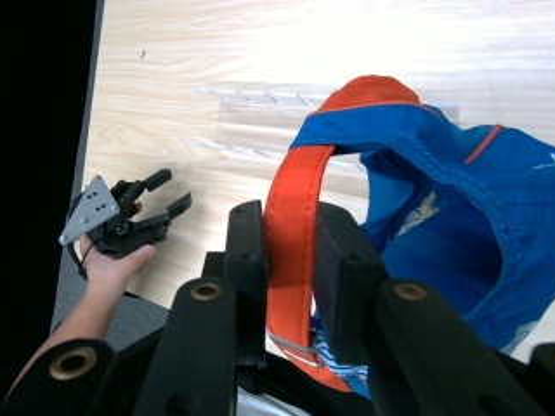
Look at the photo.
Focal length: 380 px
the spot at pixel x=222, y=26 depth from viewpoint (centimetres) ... 51.0
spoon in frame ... nope
